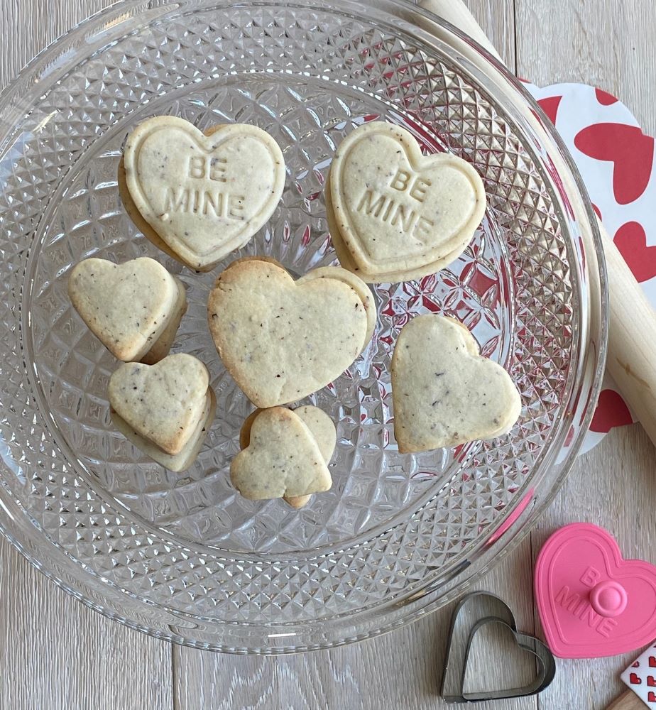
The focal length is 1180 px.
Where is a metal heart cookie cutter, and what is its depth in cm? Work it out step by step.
Location: (461, 648)
Edges: (453, 615), (534, 694)
Span in the image = √((534 − 453)² + (694 − 615)²) = 113 px
Real span ≈ 5.6 cm
Depth = focal length × real span ÷ span in the image = 1180 × 5.6 ÷ 113 = 58.5 cm
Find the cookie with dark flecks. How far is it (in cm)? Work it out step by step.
Location: (285, 329)
Edges: (209, 319), (368, 340)
Span in the image = √((368 − 209)² + (340 − 319)²) = 160 px
Real span ≈ 6.7 cm
Depth = focal length × real span ÷ span in the image = 1180 × 6.7 ÷ 160 = 49.4 cm
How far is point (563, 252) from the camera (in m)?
0.528
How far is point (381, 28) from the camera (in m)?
0.532
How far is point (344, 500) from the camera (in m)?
0.541
